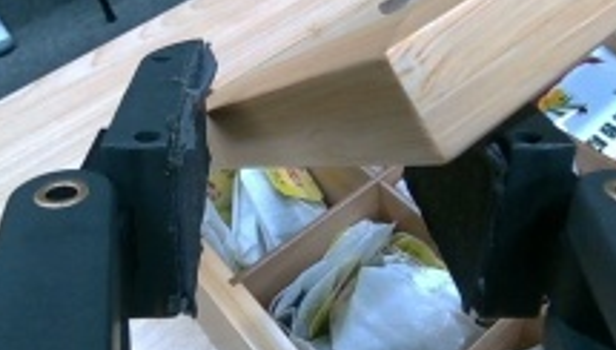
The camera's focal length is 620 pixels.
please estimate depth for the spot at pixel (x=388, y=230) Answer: 23.7 cm or so.
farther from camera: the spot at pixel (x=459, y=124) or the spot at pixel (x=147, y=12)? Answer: Looks like the spot at pixel (x=147, y=12).
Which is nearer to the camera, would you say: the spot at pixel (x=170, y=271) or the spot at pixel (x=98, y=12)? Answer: The spot at pixel (x=170, y=271), it seems.
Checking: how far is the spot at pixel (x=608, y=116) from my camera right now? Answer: 26.6 cm.
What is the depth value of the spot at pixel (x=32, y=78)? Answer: It's 151.1 cm away.
